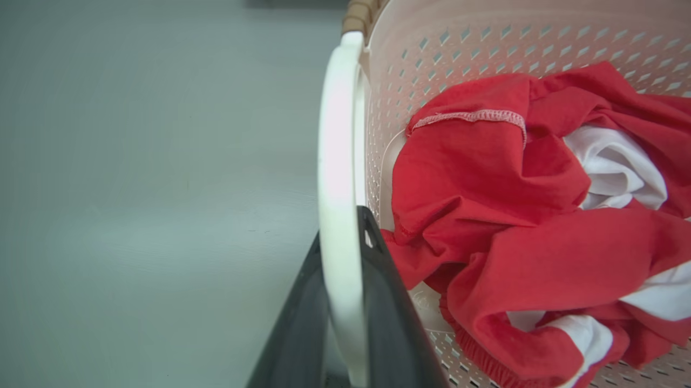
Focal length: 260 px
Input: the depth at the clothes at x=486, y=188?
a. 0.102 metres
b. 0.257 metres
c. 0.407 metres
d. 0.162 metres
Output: d
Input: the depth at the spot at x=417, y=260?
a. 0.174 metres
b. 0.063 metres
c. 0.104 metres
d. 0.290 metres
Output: a
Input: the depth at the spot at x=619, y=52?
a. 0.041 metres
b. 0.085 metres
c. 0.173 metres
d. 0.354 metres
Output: c
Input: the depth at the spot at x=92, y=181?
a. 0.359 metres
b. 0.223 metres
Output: a
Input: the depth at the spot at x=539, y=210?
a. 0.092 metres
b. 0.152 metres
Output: b
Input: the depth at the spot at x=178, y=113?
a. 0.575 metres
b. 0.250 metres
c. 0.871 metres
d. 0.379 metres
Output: d
